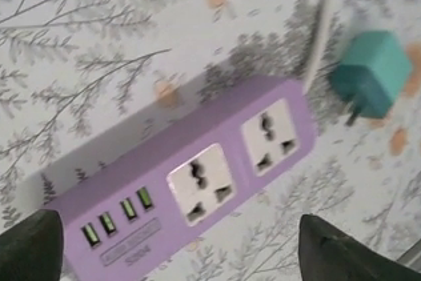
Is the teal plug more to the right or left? right
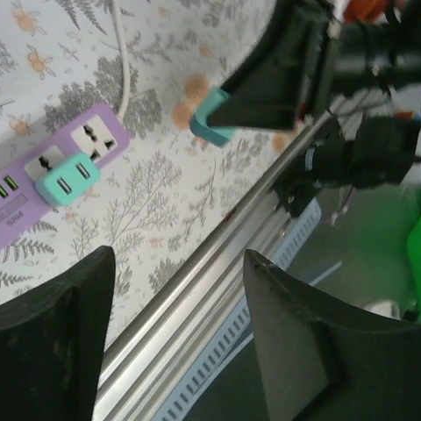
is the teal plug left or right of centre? left
